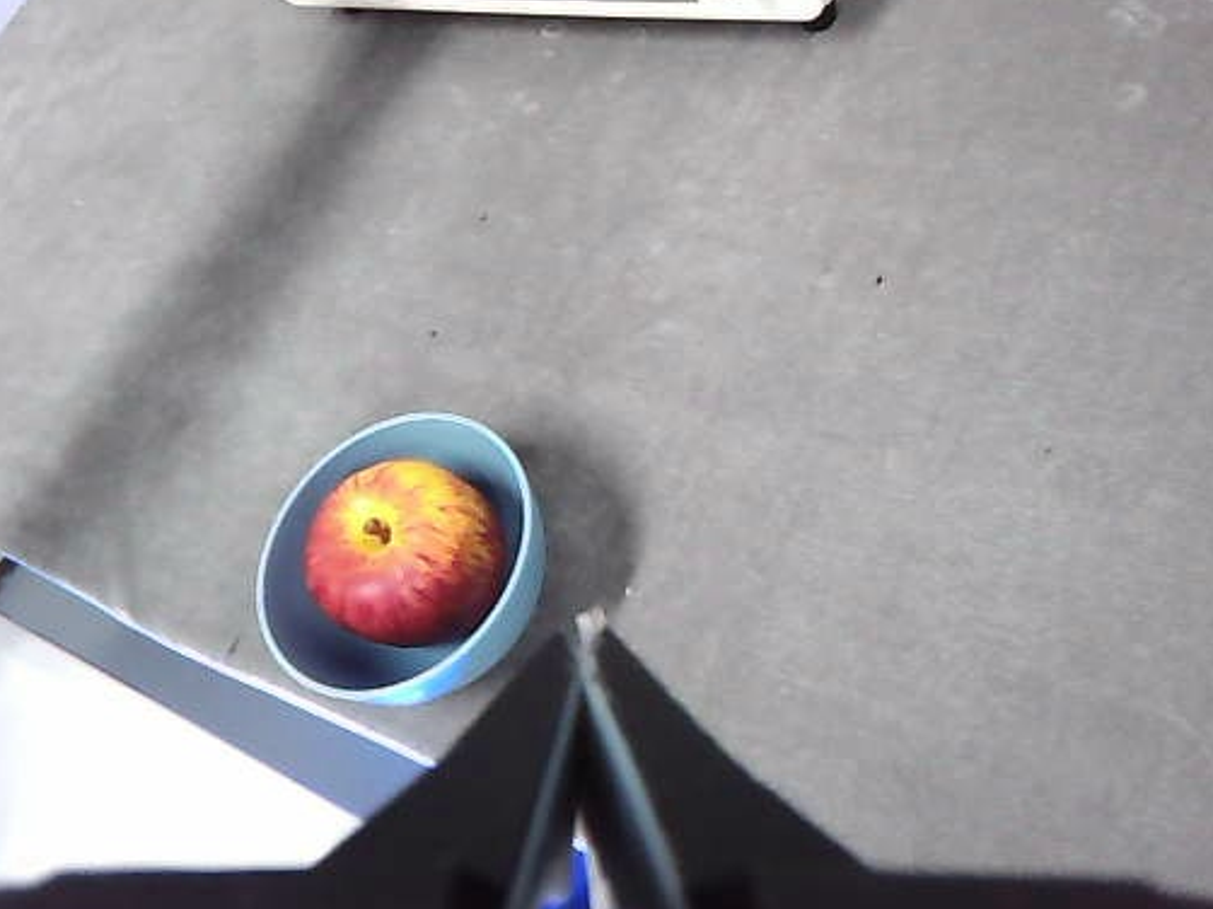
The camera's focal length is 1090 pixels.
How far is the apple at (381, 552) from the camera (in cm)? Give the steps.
Actual span ≈ 7.7 cm
Endpoints: (305, 552), (503, 552)
Span in the image = 503 − 305 = 198 px
Distance = focal length × actual span / span in the image = 1090 × 7.7 / 198 = 42.4 cm
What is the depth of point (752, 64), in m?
0.552
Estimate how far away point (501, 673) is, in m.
0.445
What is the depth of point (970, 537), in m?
0.398
